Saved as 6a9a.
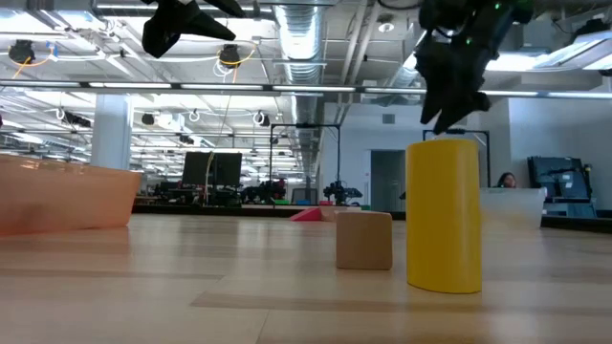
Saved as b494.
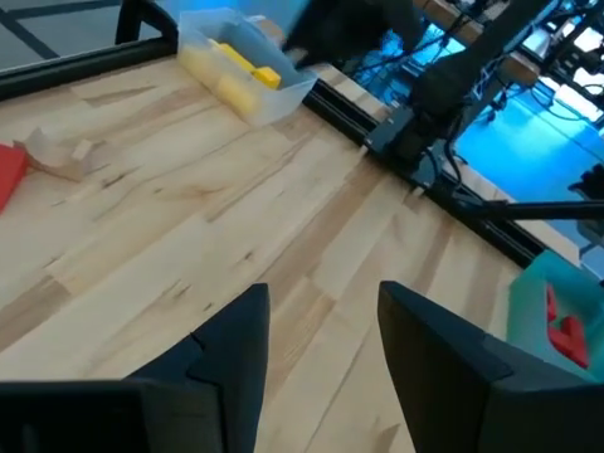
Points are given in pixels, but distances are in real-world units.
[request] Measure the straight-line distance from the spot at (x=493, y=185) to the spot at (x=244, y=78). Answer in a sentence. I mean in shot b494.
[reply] It's about 51.0 cm.
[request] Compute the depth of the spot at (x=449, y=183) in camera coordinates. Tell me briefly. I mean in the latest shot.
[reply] About 67.0 cm.
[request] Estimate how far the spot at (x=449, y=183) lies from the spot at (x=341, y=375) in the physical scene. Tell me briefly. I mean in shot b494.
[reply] Close to 40.9 cm.
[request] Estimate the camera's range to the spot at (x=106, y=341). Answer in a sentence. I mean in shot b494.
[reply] The camera is 31.1 cm from the spot at (x=106, y=341).
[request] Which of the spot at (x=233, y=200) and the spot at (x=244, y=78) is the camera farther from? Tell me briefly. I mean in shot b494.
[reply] The spot at (x=244, y=78).
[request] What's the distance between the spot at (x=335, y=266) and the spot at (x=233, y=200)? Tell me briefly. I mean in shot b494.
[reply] Approximately 13.9 cm.
